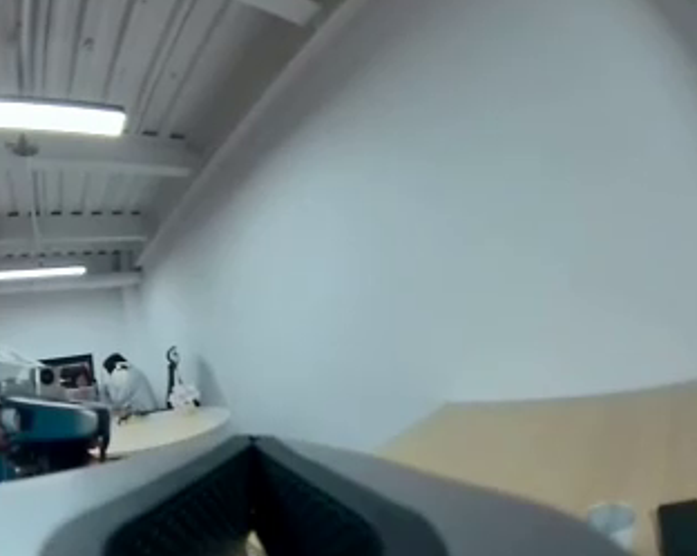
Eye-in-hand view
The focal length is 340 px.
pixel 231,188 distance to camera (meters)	2.37
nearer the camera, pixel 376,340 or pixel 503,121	pixel 503,121
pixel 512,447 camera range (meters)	0.84
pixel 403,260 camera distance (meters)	1.50
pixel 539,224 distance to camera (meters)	1.13
